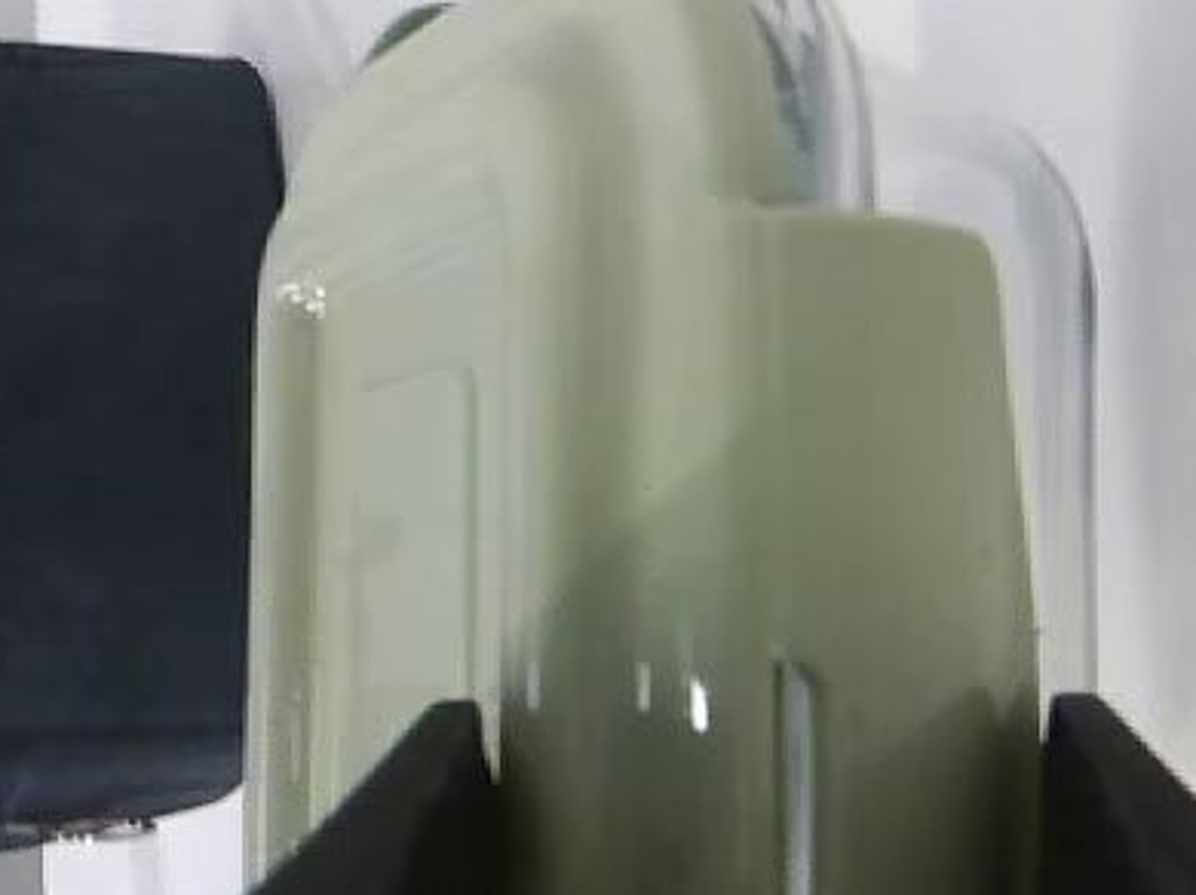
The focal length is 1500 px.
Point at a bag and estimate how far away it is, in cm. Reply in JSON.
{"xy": [1, 415], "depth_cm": 40.7}
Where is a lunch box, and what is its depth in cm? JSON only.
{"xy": [642, 415], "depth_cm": 10.6}
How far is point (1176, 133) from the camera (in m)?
0.20
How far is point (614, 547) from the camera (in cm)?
10.5
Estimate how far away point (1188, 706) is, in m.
0.20
